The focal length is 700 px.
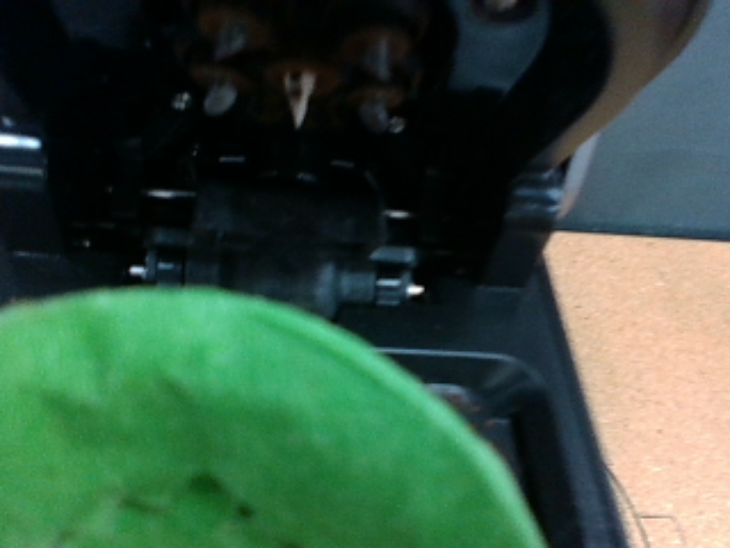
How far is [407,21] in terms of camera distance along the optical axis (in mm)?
89

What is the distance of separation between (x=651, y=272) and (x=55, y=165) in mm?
506

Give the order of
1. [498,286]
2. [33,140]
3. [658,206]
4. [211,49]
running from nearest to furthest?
[211,49], [33,140], [498,286], [658,206]

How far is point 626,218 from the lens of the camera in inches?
23.19

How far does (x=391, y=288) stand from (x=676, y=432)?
38.3cm

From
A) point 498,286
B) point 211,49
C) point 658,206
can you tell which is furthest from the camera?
point 658,206

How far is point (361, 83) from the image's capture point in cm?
10.1

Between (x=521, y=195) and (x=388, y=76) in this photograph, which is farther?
(x=521, y=195)

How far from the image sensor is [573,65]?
3.83 inches

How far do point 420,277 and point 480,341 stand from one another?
0.79 inches

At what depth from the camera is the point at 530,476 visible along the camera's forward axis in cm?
13.2

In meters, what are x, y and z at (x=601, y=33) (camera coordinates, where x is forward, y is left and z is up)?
(0.086, -0.027, 0.029)

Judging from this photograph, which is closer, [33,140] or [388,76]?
[388,76]

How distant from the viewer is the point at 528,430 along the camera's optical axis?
0.136 m

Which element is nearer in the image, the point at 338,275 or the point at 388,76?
the point at 388,76

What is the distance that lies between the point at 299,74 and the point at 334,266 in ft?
0.159

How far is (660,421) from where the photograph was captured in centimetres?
46.2

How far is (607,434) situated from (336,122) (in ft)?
1.240

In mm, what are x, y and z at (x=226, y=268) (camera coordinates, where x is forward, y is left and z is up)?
(135, 29, 1)

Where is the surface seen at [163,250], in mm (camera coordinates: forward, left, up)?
(135, 41, 4)

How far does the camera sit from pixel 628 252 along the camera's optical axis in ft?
1.843

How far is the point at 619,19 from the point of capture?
3.19 inches

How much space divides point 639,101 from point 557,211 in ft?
1.367
